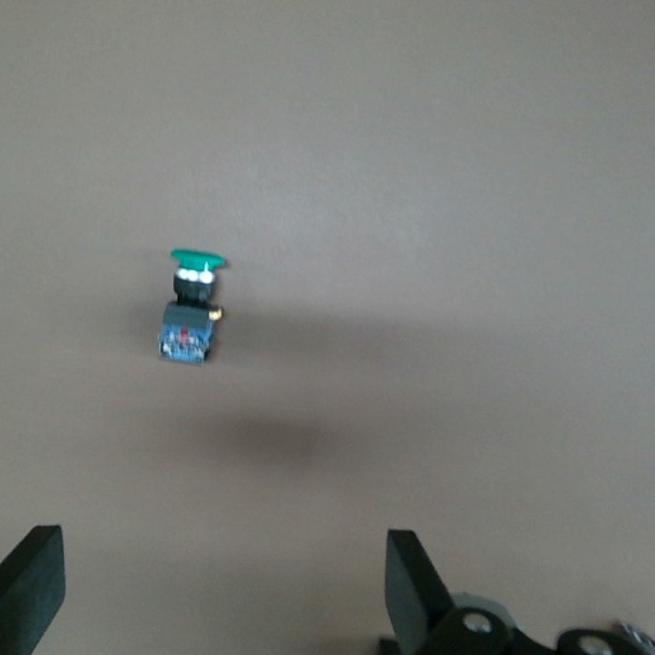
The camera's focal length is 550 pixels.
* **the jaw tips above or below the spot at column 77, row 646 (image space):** above
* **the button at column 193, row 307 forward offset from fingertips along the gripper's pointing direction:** 9.4 in
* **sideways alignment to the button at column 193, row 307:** left 1.5 in
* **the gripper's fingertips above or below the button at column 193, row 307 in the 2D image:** below
